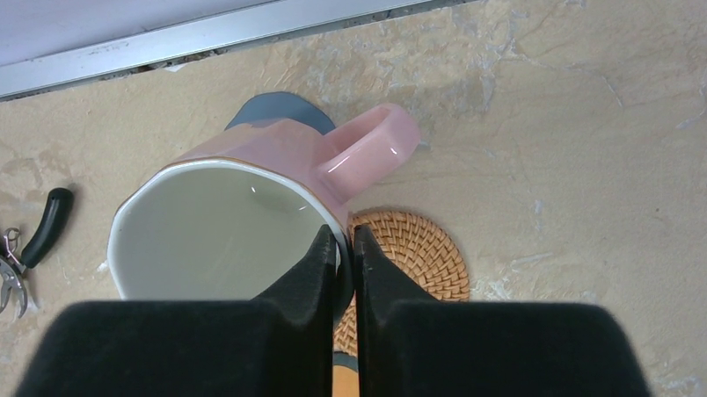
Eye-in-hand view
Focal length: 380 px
Q1. Which side of the salmon mug, right or left from the camera's view, is farther from the black handle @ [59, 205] for a hand to reach in?
A1. right

Q2. Measuring each object's horizontal distance from the right edge of the image, which is farther, the salmon mug or the black handle?
A2. the black handle

Q3. Dragging both straight at the camera, does the black handle reach it after the salmon mug?
A3. yes

Q4. In a depth map coloured red for near and blue for far, would the black handle be bluer than the salmon mug?
A4. yes

